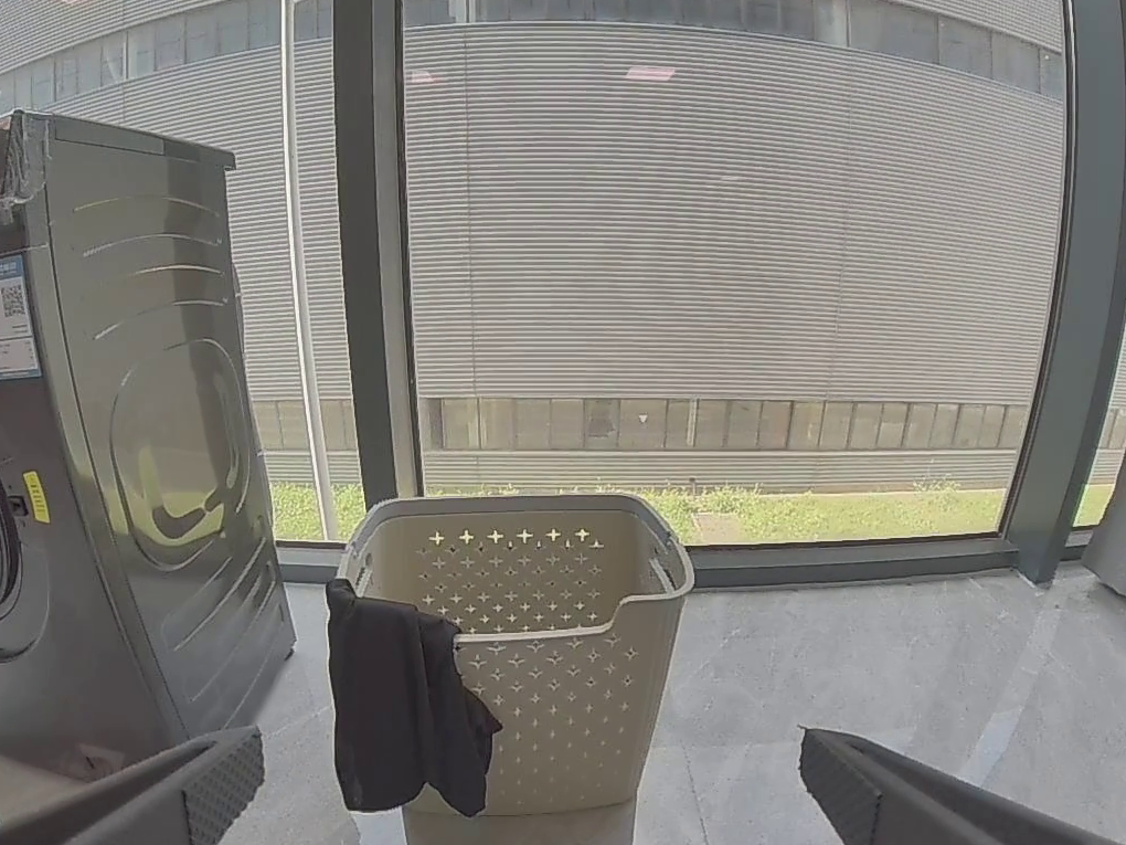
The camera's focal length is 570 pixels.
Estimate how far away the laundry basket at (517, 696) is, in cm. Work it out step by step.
Actual span ≈ 41.4 cm
Edge pixels: (514, 496), (519, 813)
Span in pixels = √((519 - 514)² + (813 - 496)²) = 317 px
Distance from the camera = focal length · actual span / span in pixels = 570 · 41.4 / 317 = 74.4 cm
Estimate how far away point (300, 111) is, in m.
0.910
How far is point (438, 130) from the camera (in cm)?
91.0
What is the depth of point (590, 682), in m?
0.580
